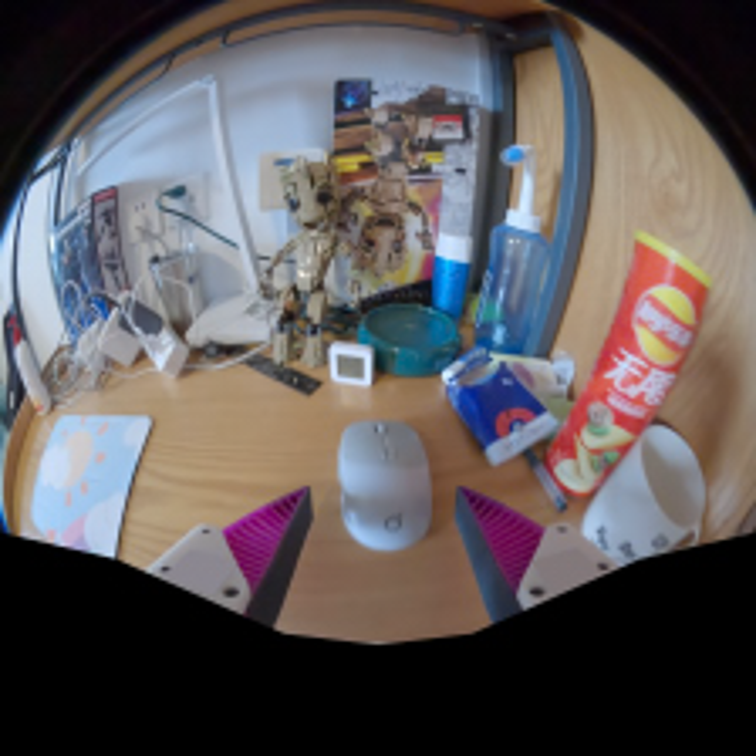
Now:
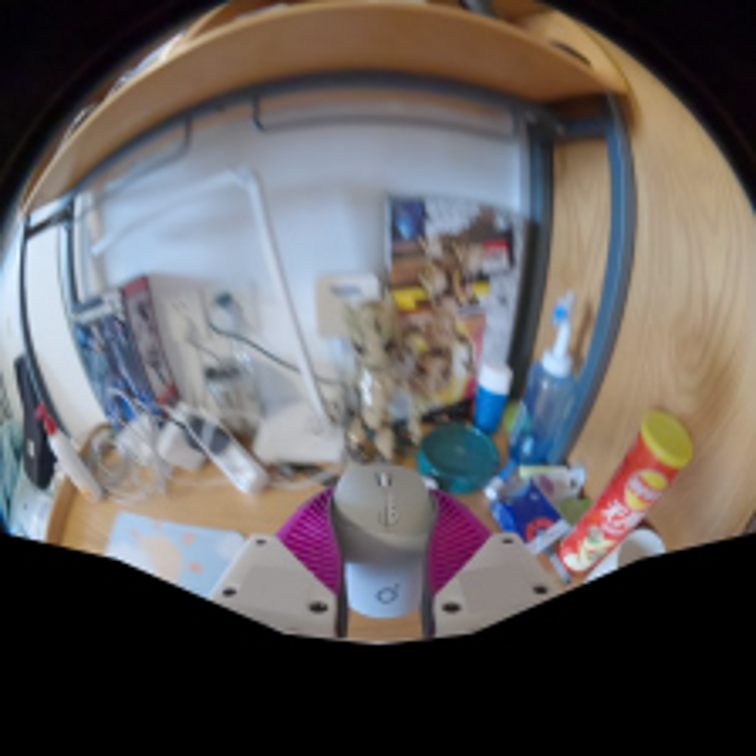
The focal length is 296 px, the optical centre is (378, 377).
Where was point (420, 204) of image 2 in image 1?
[367, 83]
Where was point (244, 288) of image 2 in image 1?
[198, 179]
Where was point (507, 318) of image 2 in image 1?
[467, 191]
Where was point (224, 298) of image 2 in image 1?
[178, 191]
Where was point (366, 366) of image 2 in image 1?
[299, 224]
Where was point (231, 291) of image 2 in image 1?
[185, 184]
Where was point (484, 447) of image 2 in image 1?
[442, 325]
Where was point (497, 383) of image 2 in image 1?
[457, 249]
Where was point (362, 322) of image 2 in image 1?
[295, 173]
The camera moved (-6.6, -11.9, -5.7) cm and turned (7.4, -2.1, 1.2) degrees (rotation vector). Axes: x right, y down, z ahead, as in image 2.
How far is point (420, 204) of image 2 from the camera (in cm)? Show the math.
Same point in image 1: (367, 83)
Lens distortion: too large to triangulate
Estimated depth ≈ 31.4 cm
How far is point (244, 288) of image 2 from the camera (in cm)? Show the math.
Same point in image 1: (198, 179)
Lens distortion: too large to triangulate
Estimated depth ≈ 41.1 cm
